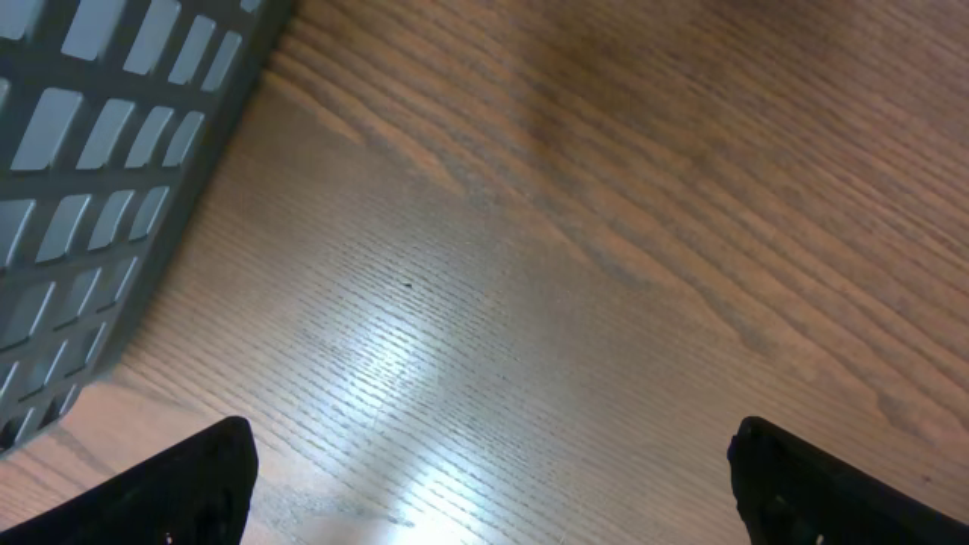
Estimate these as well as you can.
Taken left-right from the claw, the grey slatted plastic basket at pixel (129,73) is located 112mm left.
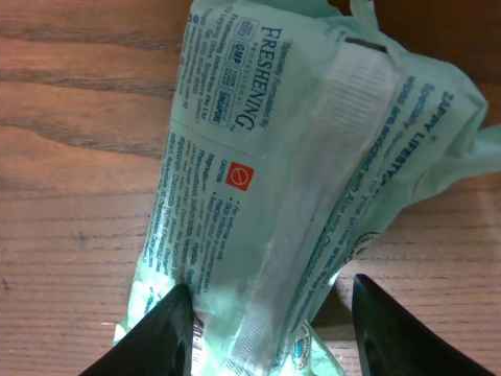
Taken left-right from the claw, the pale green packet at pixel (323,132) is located 12mm right.
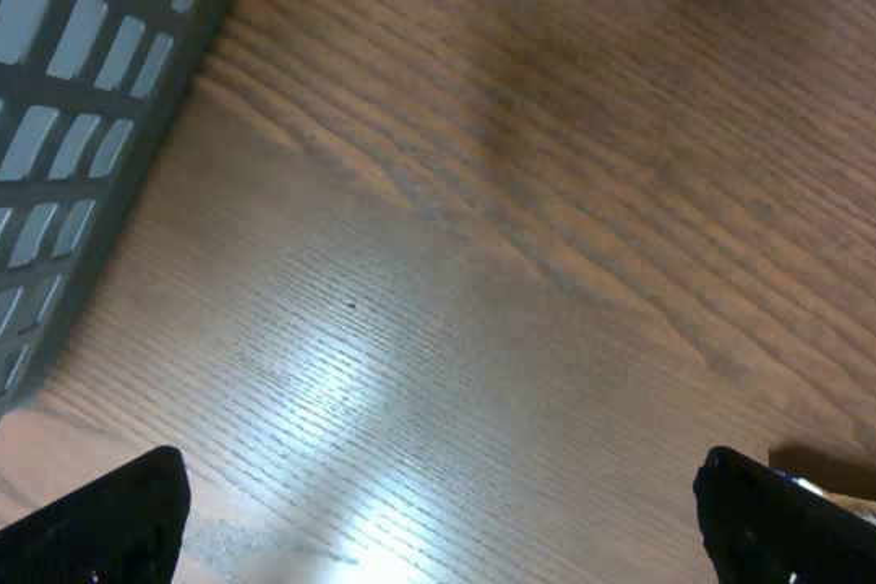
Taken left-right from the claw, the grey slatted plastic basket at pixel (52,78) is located 112mm left.
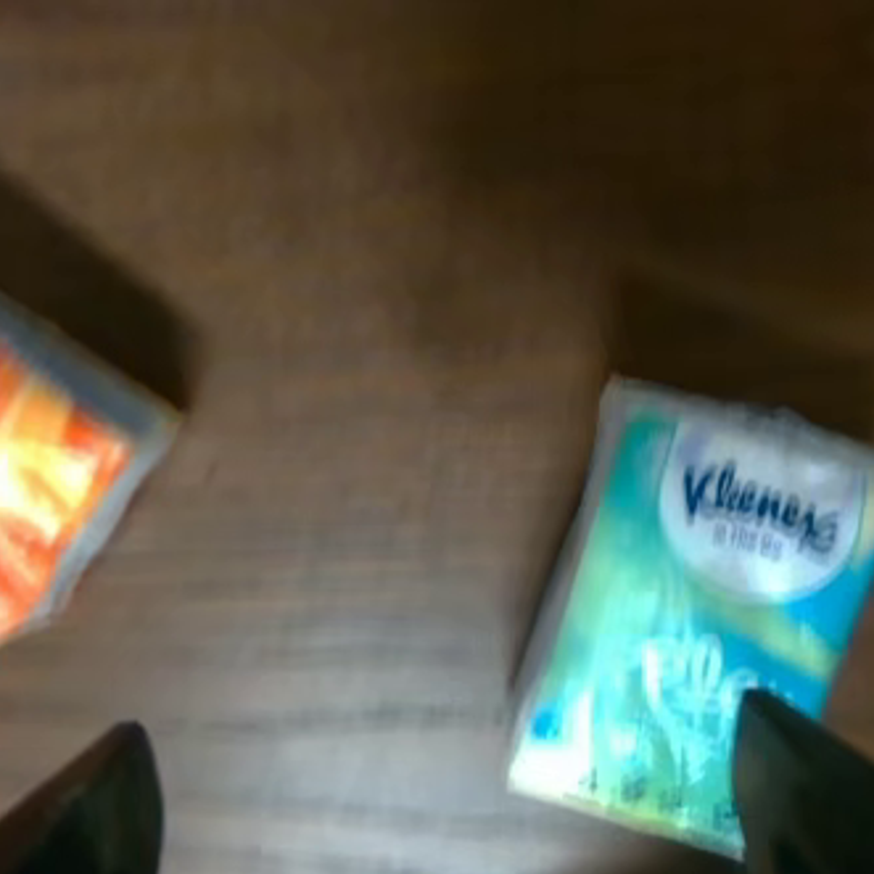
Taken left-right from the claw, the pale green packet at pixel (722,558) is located 50mm right.
